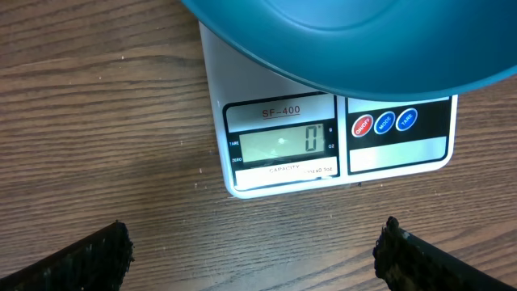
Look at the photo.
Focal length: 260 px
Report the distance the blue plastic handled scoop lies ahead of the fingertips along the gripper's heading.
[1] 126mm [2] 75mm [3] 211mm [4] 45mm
[2] 75mm

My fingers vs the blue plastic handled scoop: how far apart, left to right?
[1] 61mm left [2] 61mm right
[2] 61mm right

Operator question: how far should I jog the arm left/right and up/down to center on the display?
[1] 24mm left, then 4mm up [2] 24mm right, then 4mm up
[2] 24mm right, then 4mm up

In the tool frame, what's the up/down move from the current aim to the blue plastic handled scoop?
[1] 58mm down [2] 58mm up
[2] 58mm up

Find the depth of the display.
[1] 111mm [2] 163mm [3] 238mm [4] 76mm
[2] 163mm

